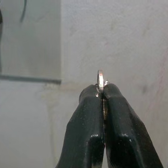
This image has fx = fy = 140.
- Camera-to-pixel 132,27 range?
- 10.8 inches
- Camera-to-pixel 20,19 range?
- 11.7 inches
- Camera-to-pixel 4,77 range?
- 14.2 inches
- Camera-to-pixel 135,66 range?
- 11.8 inches
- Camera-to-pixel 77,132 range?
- 2.3 inches
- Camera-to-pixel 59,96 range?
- 13.9 inches
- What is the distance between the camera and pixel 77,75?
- 12.8 inches
